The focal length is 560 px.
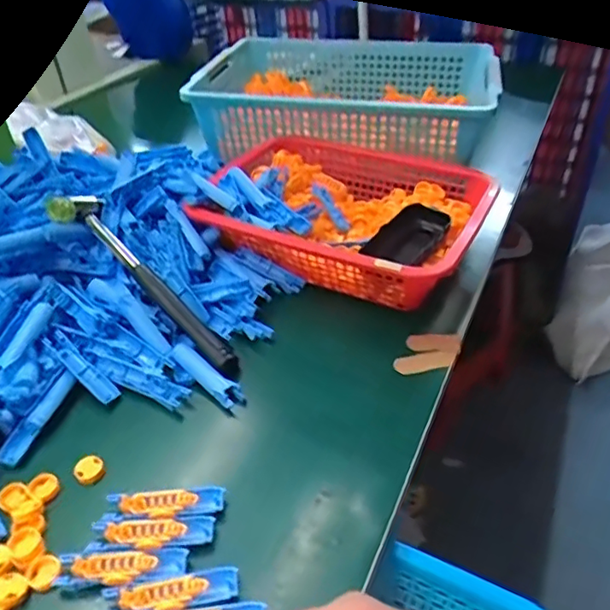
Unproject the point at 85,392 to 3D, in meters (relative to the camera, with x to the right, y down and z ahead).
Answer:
(-0.175, 0.070, 0.444)

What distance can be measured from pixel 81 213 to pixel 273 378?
240mm

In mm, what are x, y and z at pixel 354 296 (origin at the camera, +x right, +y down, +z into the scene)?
(47, -9, 534)

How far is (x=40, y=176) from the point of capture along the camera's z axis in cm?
59.3

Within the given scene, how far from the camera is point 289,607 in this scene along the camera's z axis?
0.33 meters

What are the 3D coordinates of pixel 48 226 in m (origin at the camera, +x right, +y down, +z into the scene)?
(-0.234, -0.071, 0.508)

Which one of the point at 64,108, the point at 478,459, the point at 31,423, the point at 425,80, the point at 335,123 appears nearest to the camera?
the point at 31,423

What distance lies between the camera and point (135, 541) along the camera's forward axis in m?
0.35

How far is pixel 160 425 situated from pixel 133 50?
1.08 m

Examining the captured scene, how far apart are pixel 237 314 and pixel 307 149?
26.2 cm

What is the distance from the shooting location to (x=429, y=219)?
555 mm

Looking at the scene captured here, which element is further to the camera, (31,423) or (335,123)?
(335,123)

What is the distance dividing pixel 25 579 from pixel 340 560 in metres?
0.19

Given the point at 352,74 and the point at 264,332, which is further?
the point at 352,74

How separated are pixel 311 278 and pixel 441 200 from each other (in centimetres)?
16.5

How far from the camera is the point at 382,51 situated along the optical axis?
77.0 cm

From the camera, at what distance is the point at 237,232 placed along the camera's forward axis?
1.769 feet

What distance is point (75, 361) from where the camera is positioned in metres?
0.45

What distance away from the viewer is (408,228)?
57.0cm

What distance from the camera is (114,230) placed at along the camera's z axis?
53.4 cm

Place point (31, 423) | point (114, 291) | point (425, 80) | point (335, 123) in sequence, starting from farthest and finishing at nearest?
point (425, 80) > point (335, 123) > point (114, 291) > point (31, 423)

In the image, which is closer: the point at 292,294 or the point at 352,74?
the point at 292,294

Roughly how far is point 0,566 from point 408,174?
51.4cm
